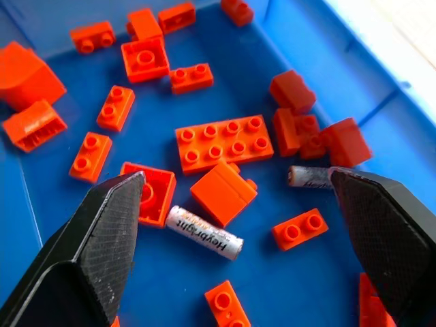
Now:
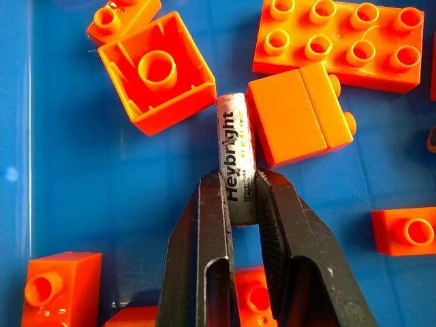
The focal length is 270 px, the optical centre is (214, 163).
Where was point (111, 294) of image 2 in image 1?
out of view
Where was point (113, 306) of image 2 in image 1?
out of view
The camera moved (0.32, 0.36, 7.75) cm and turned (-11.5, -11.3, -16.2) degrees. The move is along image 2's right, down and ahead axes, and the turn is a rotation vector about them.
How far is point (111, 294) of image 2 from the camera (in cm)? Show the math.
Match in image 1: out of view, so can't triangulate
Depth ≈ 10.4 cm
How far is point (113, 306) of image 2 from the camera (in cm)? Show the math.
Match in image 1: out of view, so can't triangulate
Depth ≈ 10.3 cm
